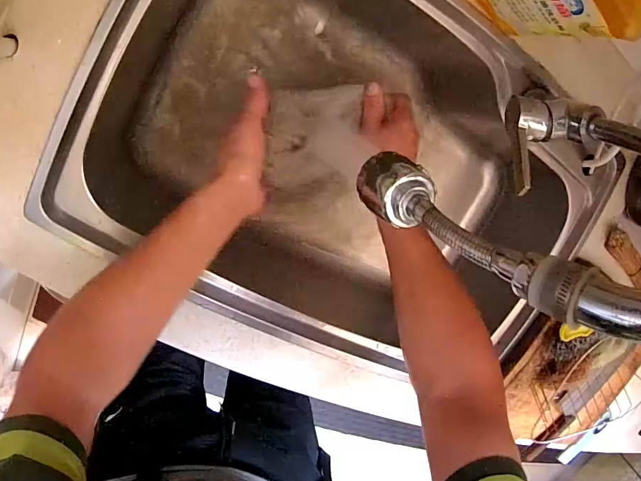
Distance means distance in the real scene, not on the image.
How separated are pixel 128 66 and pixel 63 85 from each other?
0.174 m

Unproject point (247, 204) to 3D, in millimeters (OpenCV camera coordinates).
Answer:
(-70, -34, 409)

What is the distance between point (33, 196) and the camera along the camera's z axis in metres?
0.381

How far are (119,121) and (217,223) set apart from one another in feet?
0.897

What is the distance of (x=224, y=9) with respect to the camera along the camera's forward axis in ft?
1.727

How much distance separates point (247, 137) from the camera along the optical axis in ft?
1.265

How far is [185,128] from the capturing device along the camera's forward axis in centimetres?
58.4

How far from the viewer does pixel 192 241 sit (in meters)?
0.369

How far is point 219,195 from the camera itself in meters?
0.378

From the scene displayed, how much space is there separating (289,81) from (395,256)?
0.989 feet

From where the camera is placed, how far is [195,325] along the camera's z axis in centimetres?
48.7

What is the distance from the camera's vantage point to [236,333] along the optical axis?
502 mm

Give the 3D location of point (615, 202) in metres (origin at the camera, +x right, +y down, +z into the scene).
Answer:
(0.459, -0.042, 0.551)

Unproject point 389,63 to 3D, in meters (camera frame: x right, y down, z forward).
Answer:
(0.108, -0.258, 0.601)

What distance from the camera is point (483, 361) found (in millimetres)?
380
